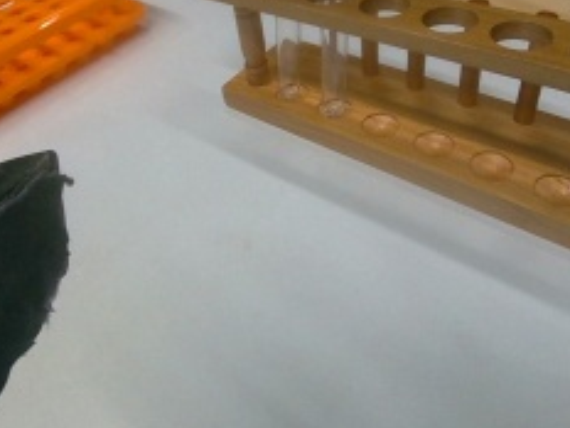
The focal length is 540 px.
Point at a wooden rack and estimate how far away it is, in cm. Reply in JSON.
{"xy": [509, 158], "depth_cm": 25.4}
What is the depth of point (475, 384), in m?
0.193
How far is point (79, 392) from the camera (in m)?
0.213
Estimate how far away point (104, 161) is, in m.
0.320
